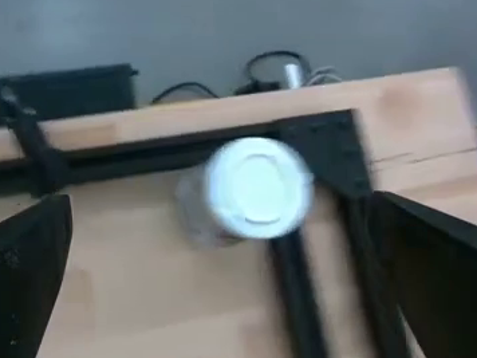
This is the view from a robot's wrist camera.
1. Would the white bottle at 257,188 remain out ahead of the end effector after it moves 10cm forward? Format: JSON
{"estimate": false}
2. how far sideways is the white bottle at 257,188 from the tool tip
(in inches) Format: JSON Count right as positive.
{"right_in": 0.8}
